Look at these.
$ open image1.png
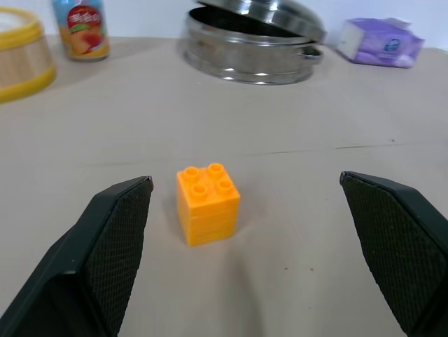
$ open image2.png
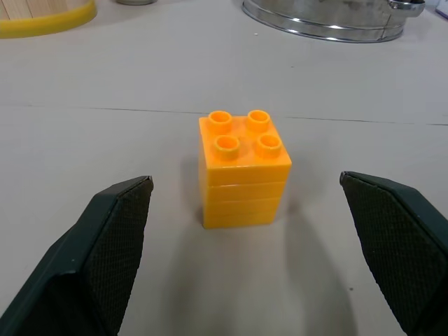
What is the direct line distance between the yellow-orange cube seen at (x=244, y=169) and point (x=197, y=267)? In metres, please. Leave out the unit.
0.043
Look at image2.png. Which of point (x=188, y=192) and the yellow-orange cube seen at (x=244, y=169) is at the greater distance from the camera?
point (x=188, y=192)
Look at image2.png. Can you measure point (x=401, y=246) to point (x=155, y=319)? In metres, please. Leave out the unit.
0.077
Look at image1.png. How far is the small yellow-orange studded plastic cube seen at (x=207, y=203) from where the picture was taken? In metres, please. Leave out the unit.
0.154
